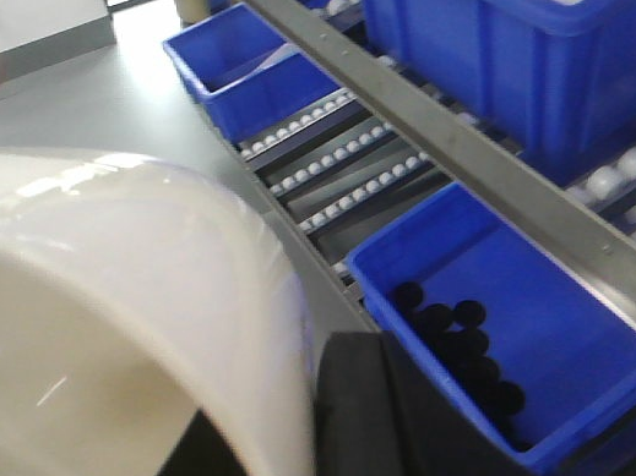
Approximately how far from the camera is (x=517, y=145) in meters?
0.62

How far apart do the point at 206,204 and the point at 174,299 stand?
28 mm

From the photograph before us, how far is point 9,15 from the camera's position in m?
2.38

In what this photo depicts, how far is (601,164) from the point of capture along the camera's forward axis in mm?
592

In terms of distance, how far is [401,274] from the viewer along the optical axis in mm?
1185

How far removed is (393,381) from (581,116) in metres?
0.52

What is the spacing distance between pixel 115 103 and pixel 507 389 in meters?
1.52

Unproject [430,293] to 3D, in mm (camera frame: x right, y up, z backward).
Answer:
(221, -107, -1196)

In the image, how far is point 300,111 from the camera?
1.63 m

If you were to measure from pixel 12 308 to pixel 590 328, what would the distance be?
111.6 centimetres

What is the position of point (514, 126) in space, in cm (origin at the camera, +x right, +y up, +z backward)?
(19.5, 11.2, -60.5)

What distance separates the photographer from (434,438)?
8.1cm

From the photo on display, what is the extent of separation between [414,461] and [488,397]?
1.05m

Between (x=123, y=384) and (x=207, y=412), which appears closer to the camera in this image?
(x=207, y=412)

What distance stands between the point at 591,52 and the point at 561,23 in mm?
48

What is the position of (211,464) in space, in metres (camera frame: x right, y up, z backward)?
(-0.014, -0.029, -0.079)

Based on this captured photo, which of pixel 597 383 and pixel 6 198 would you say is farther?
pixel 597 383

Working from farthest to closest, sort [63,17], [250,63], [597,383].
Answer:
[63,17] → [250,63] → [597,383]

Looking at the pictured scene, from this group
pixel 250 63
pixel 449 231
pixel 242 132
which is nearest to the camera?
pixel 449 231

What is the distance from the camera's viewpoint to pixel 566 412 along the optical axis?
1.03m

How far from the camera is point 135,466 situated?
0.17 meters

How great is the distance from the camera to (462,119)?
61.6 cm

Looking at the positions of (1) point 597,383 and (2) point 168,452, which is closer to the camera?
(2) point 168,452
